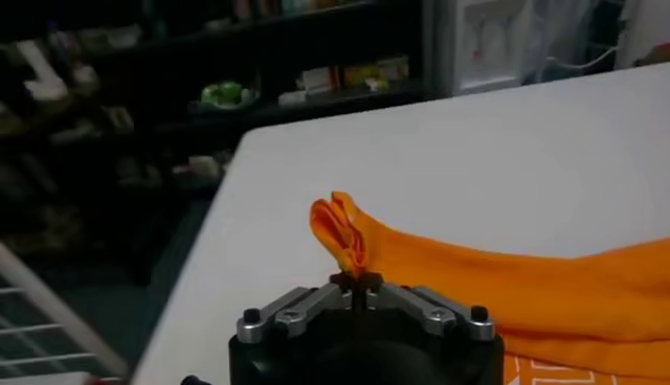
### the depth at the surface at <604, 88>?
Roughly 0.568 m.

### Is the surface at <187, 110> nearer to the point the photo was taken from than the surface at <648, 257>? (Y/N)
N.

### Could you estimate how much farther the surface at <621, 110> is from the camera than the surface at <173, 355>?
Roughly 0.196 m.

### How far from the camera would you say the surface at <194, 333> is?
Roughly 0.329 m.

